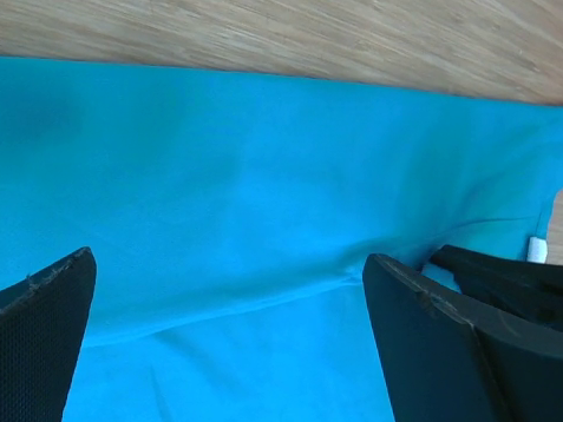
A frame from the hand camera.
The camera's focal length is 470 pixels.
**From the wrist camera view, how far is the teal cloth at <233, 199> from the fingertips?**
Roughly 79 millimeters.

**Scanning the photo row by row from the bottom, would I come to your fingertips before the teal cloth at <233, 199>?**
Yes.

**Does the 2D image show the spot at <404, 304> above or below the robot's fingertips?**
Below.

